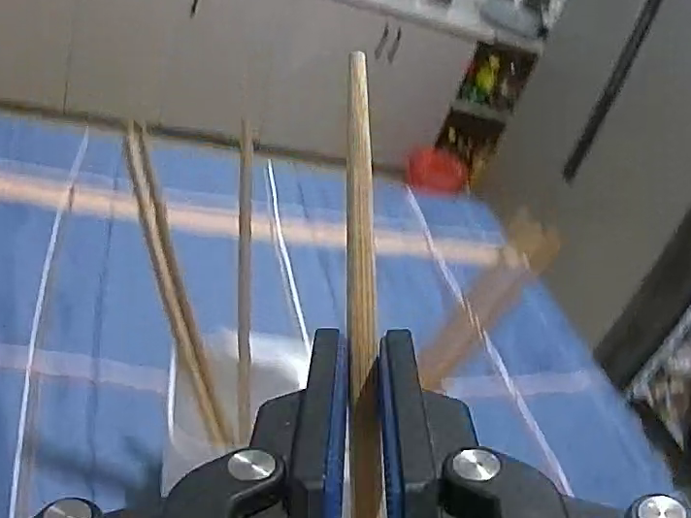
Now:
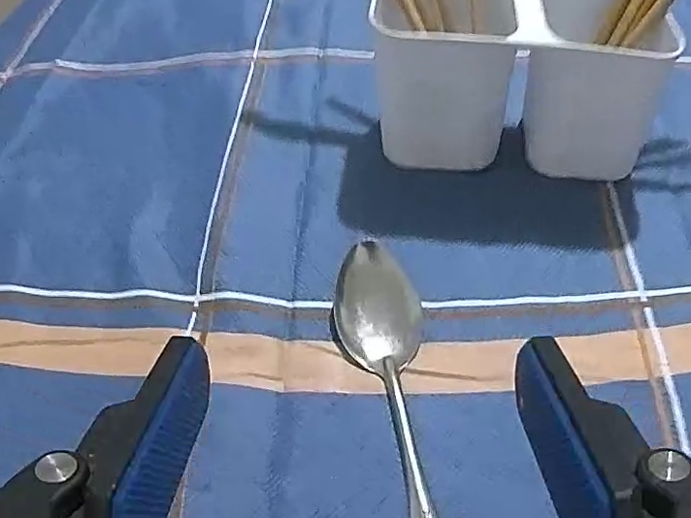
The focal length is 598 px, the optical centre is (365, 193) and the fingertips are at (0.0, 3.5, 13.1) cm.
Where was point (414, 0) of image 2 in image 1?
[213, 407]
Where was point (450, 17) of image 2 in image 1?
[245, 434]
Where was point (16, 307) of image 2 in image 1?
out of view
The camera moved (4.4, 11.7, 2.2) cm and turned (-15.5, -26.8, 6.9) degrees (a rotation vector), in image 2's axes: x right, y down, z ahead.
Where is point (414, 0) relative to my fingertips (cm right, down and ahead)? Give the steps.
In image 1: (213, 407)
Lens distortion: too large to triangulate
Estimated depth ≈ 30.3 cm
Right of the camera ≈ 2.6 cm
Down from the camera ≈ -10.1 cm
Offset = (right, down, depth) − fingertips = (2.6, -10.1, 30.3) − (0.0, 3.5, 13.1) = (2.6, -13.6, 17.2) cm
Between the fingers? no
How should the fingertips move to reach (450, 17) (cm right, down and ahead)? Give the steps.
In image 1: (245, 434)
Lens distortion: too large to triangulate
Estimated depth ≈ 30.7 cm
Right of the camera ≈ 4.6 cm
Down from the camera ≈ -9.3 cm
Offset = (right, down, depth) − fingertips = (4.6, -9.3, 30.7) − (0.0, 3.5, 13.1) = (4.6, -12.8, 17.6) cm
Between the fingers? no
